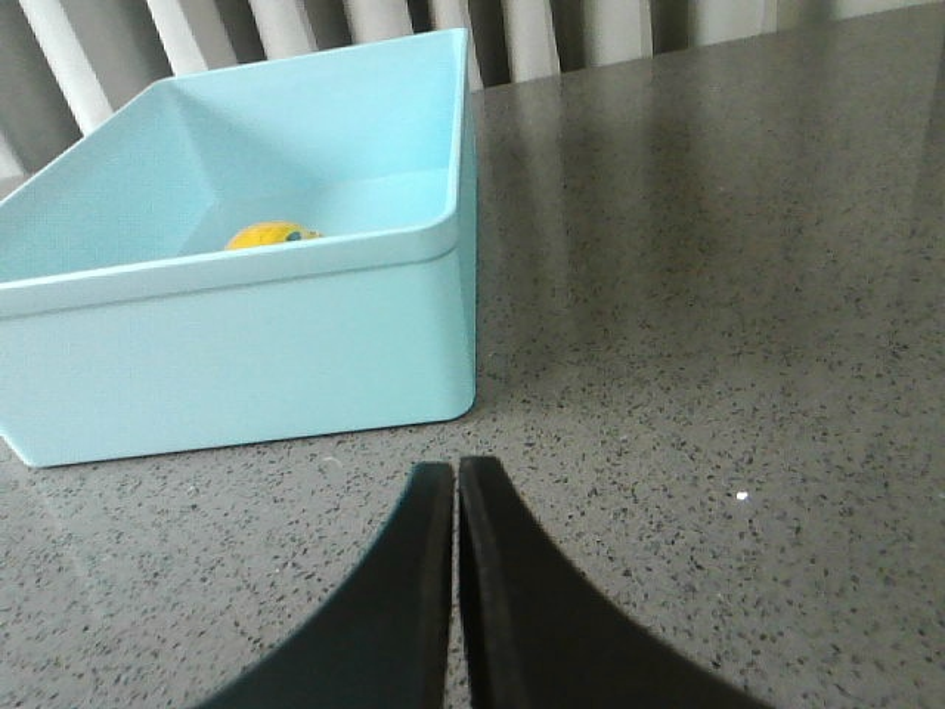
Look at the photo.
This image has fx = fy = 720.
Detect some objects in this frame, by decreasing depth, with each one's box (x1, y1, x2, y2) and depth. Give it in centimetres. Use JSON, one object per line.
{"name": "yellow object", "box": [224, 222, 322, 250], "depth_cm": 42.4}
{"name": "light blue plastic bin", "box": [0, 31, 475, 465], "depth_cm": 26.8}

